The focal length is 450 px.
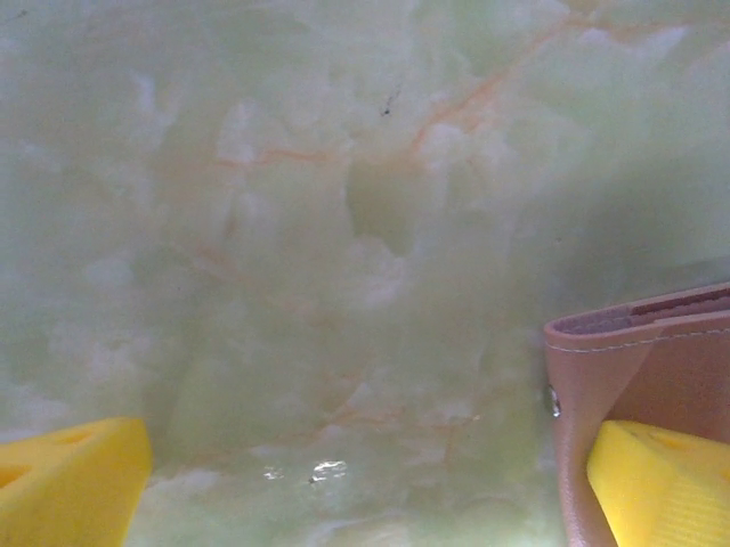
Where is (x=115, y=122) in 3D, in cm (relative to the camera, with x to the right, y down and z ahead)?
(-5.0, -3.0, 8.8)

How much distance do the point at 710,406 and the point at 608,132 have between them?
5.8cm

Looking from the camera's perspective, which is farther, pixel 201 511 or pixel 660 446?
pixel 201 511

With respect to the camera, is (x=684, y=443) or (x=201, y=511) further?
(x=201, y=511)

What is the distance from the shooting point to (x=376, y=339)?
3.74 inches

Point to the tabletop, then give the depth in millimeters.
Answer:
[286, 228], 92 millimeters

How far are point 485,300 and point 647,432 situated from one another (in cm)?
3.8

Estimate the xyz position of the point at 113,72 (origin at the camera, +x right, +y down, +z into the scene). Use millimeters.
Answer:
(-49, -40, 87)

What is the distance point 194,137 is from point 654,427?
0.343ft

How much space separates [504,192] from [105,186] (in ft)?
0.266

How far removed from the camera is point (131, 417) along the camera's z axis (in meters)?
0.096

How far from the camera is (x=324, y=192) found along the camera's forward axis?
3.58 inches

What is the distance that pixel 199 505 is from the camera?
0.099m

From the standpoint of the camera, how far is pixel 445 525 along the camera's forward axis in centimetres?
10.1

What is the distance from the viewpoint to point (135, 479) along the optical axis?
0.293 feet

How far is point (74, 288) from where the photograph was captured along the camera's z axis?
92mm

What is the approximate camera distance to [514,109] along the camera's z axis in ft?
0.295

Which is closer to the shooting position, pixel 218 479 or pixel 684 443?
pixel 684 443
